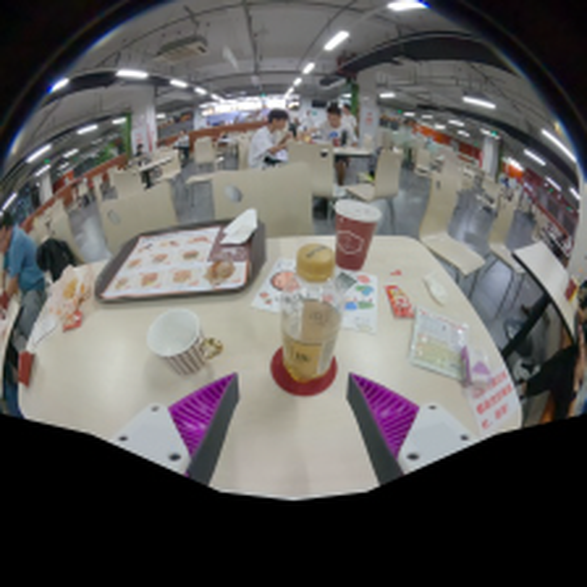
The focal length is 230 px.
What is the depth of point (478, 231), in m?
2.588
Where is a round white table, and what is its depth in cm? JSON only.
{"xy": [119, 394], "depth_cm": 24.1}
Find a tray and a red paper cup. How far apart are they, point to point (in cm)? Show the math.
Tray: pixel (174, 263), depth ≈ 46.6 cm
Red paper cup: pixel (355, 234), depth ≈ 40.1 cm
Difference across the image ≈ 38.6 cm
Depth difference = 46.6 − 40.1 = 6.5 cm
Distance = √(difference across the image² + depth difference²) = √(38.6² + 6.5²) = 39.1 cm
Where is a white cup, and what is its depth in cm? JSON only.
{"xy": [179, 336], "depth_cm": 31.2}
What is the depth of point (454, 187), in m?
1.118
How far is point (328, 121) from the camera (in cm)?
189.0
